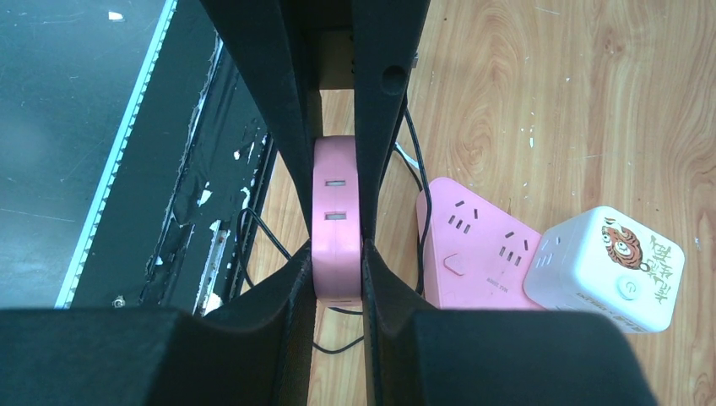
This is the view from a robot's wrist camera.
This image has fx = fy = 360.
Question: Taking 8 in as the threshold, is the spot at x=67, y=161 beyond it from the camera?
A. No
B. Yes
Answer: B.

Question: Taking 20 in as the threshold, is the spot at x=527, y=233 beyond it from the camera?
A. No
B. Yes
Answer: A.

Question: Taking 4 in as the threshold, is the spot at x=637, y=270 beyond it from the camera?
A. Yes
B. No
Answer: A.

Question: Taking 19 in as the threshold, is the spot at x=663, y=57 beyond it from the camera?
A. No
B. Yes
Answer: A.

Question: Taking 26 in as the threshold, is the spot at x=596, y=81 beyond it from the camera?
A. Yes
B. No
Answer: B.

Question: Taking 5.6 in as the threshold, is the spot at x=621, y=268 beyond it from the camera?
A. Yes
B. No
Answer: A.

